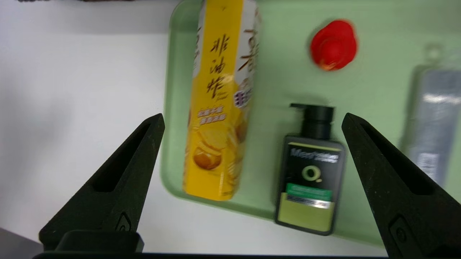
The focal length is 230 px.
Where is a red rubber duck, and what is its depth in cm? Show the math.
Position in the image: (333, 44)
Endpoints: (322, 28), (347, 63)
Size in pixels = sqrt((347 - 322)**2 + (63 - 28)**2) = 43 px
Real size ~ 4.5 cm
Depth = focal length * real size / size in pixels = 230 * 4.5 / 43 = 24.1 cm
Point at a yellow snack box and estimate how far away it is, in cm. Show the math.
Position in the image: (226, 48)
Endpoints: (191, 95), (250, 102)
Size in pixels = sqrt((250 - 191)**2 + (102 - 95)**2) = 59 px
Real size ~ 6.5 cm
Depth = focal length * real size / size in pixels = 230 * 6.5 / 59 = 25.3 cm
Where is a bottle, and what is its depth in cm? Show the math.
Position in the image: (312, 162)
Endpoints: (304, 230), (319, 106)
Size in pixels = sqrt((319 - 304)**2 + (230 - 106)**2) = 125 px
Real size ~ 13.3 cm
Depth = focal length * real size / size in pixels = 230 * 13.3 / 125 = 24.5 cm
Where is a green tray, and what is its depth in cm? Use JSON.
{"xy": [401, 25], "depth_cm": 23.9}
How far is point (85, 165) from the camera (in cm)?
39.4
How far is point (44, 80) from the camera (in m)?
0.411
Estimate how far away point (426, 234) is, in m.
0.062
